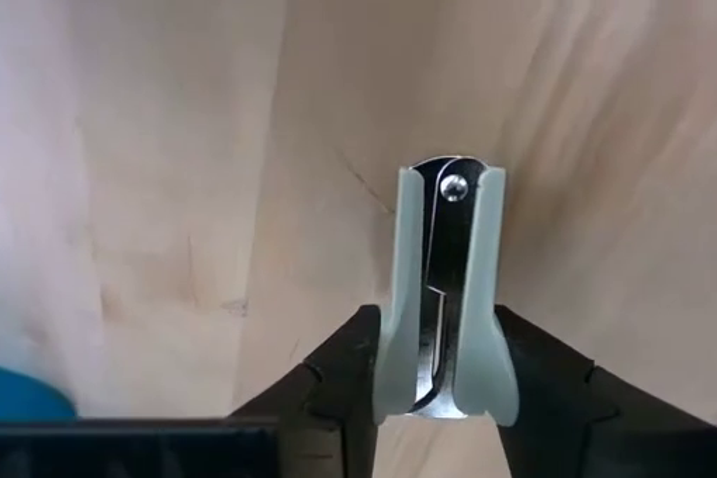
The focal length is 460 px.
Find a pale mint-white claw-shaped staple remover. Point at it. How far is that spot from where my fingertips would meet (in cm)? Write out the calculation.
Where the fingertips would meet: pixel (434, 336), depth ≈ 11.0 cm
Pale mint-white claw-shaped staple remover: pixel (443, 370), depth ≈ 10.5 cm
Forward = object depth - fingertip depth = 10.5 - 11.0 = -0.5 cm
Right of the fingertips ≈ 0.2 cm
Down from the fingertips ≈ 0.7 cm
Total distance = sqrt(forward^2 + right^2 + down^2) = sqrt((-0.5)^2 + 0.2^2 + 0.7^2) = 0.9 cm
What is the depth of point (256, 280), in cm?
12.3
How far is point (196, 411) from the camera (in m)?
0.160
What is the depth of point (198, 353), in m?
0.142
